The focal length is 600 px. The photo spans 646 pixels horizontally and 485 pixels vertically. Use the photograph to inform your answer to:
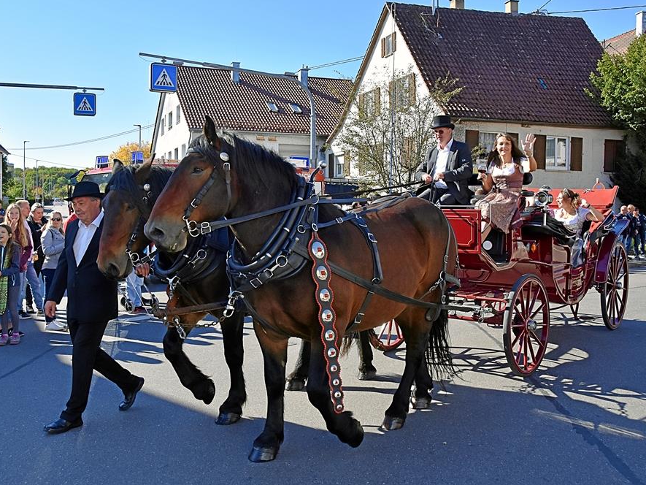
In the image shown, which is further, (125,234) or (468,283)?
(468,283)

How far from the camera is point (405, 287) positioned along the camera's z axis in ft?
15.0

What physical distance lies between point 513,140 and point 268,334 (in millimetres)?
4067

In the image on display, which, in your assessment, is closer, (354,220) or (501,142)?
(354,220)

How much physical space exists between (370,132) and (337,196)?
1426cm

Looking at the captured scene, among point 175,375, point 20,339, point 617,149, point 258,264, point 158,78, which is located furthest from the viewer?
point 617,149

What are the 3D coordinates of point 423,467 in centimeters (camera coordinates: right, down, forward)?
(62, 140, 379)

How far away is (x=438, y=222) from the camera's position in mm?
5049

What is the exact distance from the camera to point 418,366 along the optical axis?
16.1 feet

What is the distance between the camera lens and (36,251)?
9.56 metres

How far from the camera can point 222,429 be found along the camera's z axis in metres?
4.42

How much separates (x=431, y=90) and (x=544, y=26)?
9.08m

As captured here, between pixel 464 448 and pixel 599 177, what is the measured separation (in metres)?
23.2

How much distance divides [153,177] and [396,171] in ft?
47.4

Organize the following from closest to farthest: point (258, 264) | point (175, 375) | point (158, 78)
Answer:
point (258, 264) → point (175, 375) → point (158, 78)

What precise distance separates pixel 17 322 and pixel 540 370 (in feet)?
20.3

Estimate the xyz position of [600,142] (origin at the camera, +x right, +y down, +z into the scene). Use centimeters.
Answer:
(1105, -402, 2436)

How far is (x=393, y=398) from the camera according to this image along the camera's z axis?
4.97m

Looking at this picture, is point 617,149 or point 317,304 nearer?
point 317,304

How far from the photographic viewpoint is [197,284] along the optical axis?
4.69 m

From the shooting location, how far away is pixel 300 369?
5485 millimetres

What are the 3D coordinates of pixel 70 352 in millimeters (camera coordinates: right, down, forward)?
(-2966, 1291, 6885)

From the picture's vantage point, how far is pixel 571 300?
7.32m
